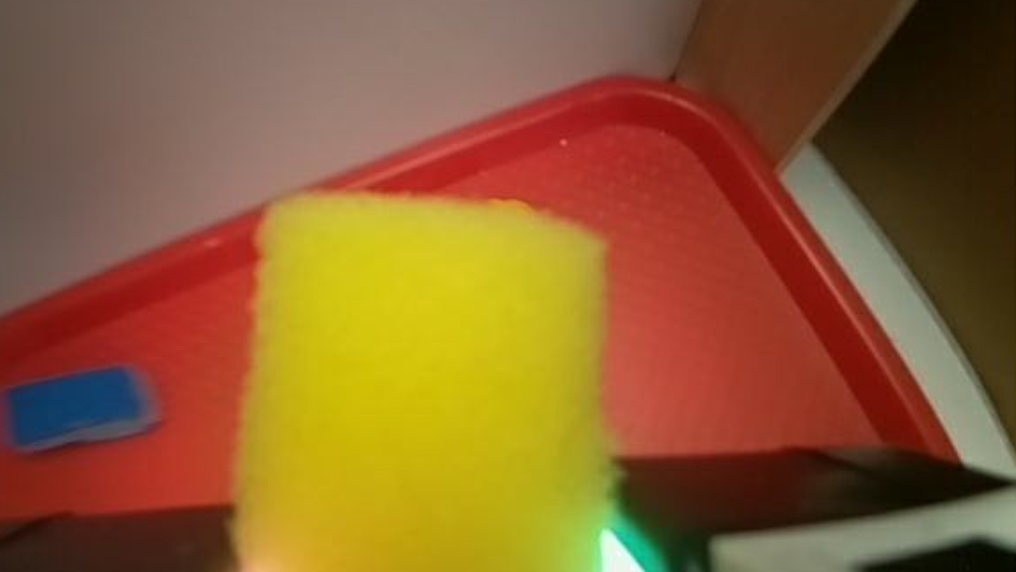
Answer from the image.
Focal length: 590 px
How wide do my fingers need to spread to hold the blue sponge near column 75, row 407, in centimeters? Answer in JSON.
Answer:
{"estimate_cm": 3.2}
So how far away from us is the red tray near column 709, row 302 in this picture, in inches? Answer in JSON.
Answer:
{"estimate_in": 9.8}
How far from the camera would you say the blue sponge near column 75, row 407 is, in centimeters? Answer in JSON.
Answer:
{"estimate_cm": 25.1}
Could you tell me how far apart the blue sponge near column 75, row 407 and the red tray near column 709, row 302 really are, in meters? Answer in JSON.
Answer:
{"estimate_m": 0.280}
